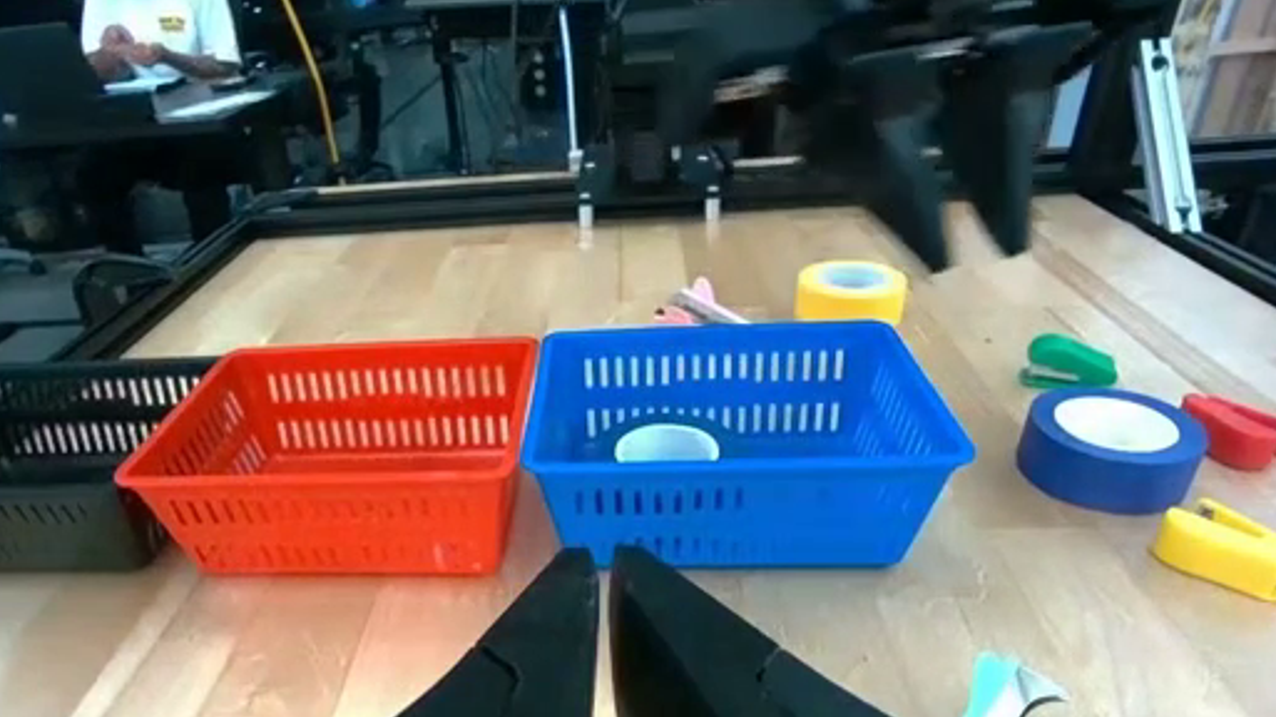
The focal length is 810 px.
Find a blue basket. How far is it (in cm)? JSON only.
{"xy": [809, 394], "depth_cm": 37.3}
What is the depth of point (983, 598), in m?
0.290
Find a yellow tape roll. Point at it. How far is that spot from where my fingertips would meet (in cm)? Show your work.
Where the fingertips would meet: pixel (596, 582), depth ≈ 11.0 cm
Yellow tape roll: pixel (849, 292), depth ≈ 44.6 cm
Forward = object depth − fingertip depth = 44.6 − 11.0 = 33.6 cm
Right of the fingertips ≈ 17.2 cm
Down from the fingertips ≈ -10.2 cm
Distance = √(forward² + right² + down²) = √(33.6² + 17.2² + (-10.2)²) = 39.1 cm
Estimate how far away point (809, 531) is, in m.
0.296
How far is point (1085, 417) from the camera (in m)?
0.343
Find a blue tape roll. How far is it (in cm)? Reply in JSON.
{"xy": [1130, 479], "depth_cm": 31.6}
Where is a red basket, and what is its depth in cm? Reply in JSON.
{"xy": [342, 506], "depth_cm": 29.7}
